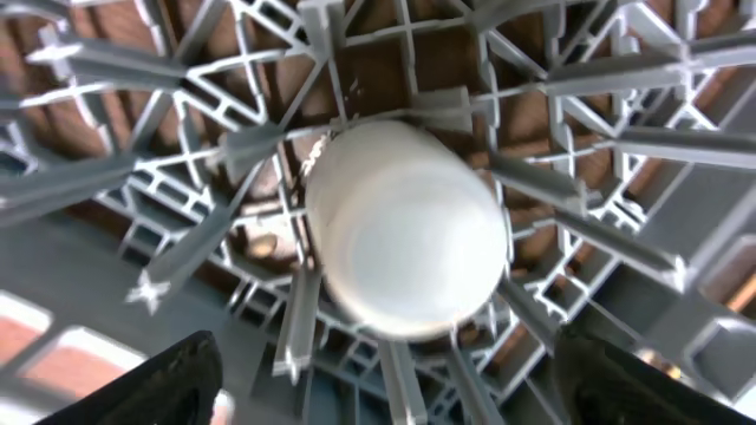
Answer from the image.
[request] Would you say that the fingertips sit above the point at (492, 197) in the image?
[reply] no
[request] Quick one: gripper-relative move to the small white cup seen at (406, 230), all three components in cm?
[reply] right by 0.8 cm, up by 1.9 cm and forward by 2.7 cm
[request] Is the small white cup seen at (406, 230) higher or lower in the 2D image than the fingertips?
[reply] higher
